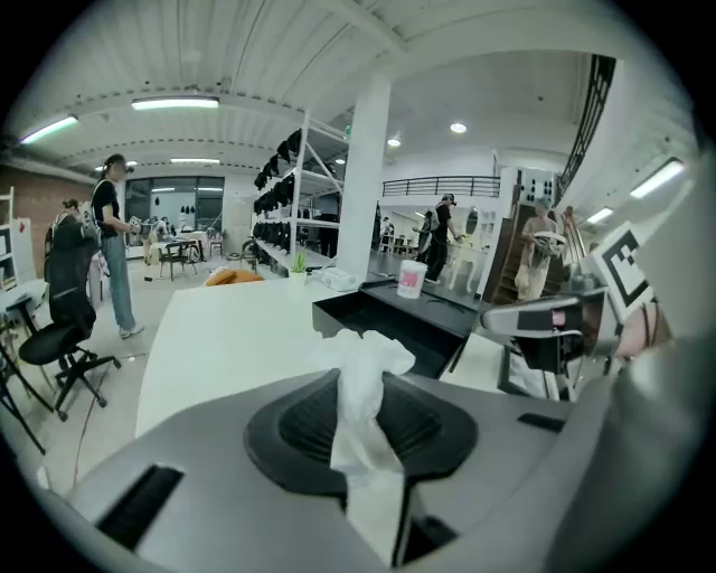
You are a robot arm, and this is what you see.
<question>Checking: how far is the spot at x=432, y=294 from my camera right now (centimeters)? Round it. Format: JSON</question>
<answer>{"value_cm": 39}</answer>
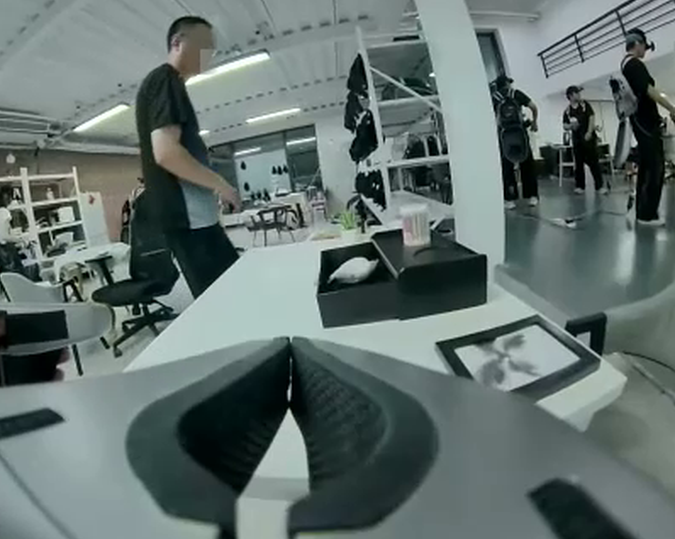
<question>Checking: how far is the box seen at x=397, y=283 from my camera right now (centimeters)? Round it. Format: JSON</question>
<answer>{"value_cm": 38}</answer>
